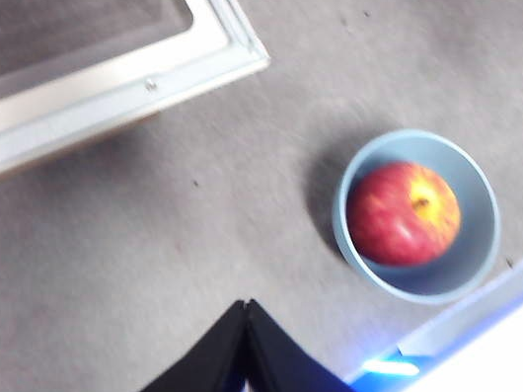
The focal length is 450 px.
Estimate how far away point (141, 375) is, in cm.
30.0
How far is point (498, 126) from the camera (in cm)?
40.3
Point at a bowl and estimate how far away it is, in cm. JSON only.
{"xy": [476, 242], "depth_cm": 32.2}
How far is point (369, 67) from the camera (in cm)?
38.4
